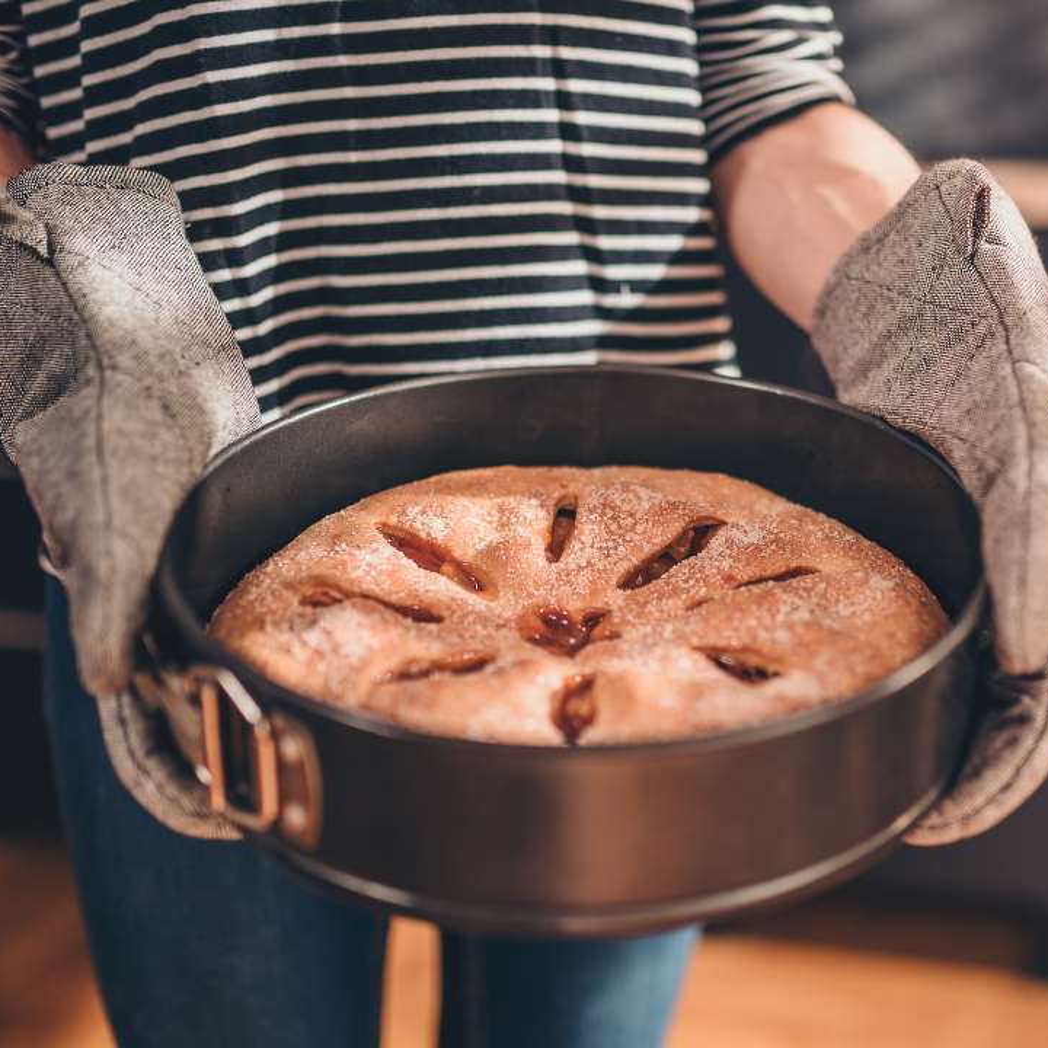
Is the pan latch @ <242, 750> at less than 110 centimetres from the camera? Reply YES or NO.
YES
